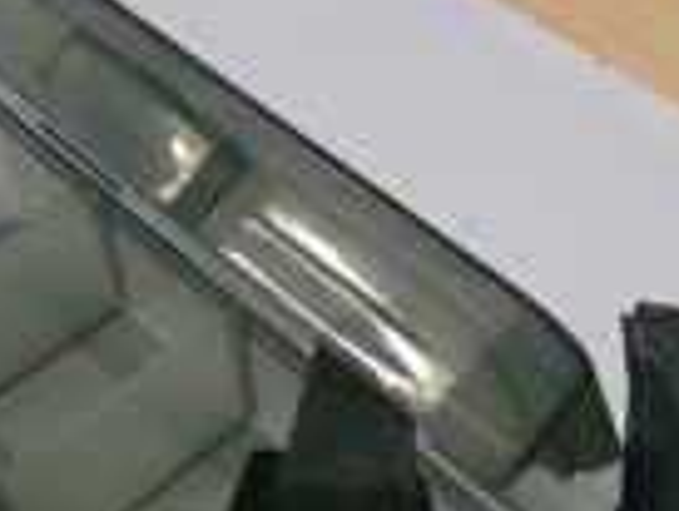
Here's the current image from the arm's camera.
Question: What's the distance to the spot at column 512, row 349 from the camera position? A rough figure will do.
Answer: 0.08 meters

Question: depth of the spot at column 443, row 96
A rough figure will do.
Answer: 0.35 meters

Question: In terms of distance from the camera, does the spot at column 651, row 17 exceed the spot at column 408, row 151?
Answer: yes

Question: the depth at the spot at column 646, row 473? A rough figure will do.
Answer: 0.09 meters

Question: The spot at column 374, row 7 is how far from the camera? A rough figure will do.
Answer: 0.38 meters

